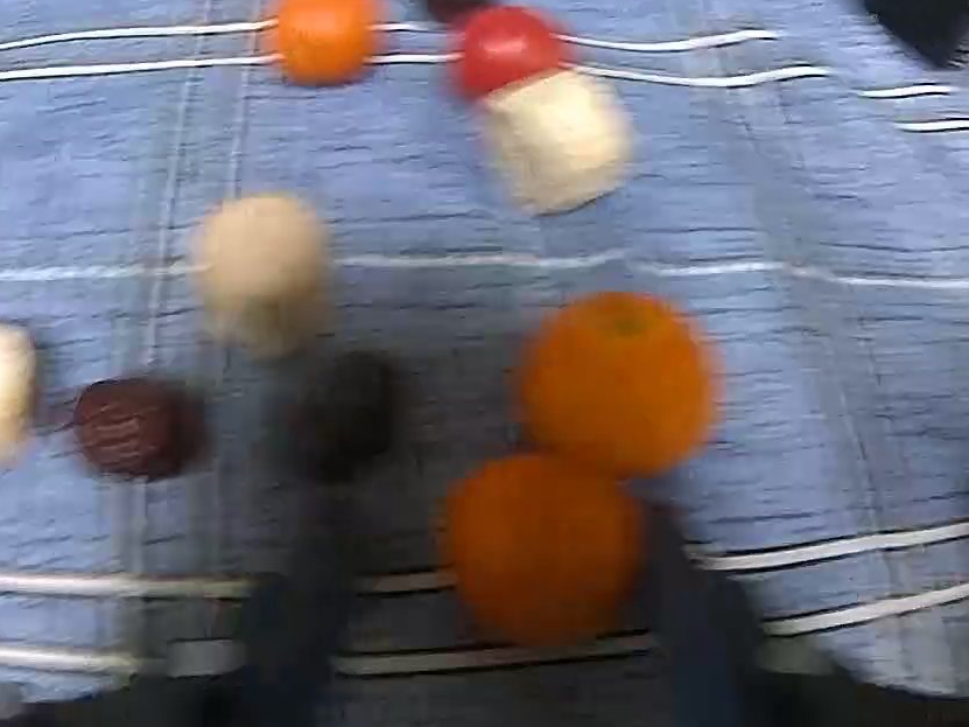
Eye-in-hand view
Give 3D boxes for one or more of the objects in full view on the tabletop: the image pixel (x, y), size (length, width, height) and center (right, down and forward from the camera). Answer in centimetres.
- orange fruit: [618, 383], [3.3, 3.0, 2.7], [2.2, 0.8, 12.9] cm
- white mushroom: [260, 263], [2.6, 2.5, 2.0], [-4.4, -1.6, 13.6] cm
- white mushroom: [561, 140], [3.3, 2.1, 2.7], [1.5, -4.7, 15.4] cm

